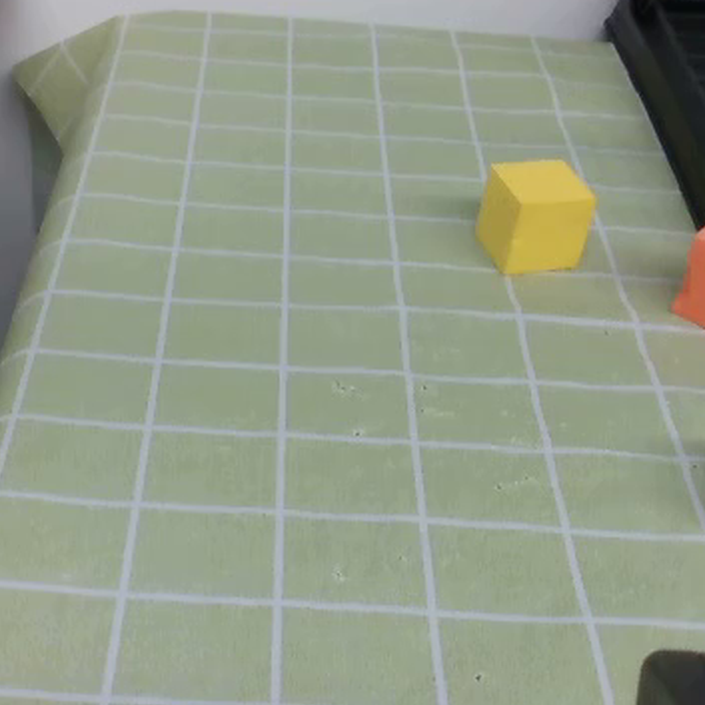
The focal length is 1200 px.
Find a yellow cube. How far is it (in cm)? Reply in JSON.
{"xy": [536, 208], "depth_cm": 52.5}
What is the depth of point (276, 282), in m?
0.532
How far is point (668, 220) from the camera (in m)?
0.594
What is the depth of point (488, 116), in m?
0.676
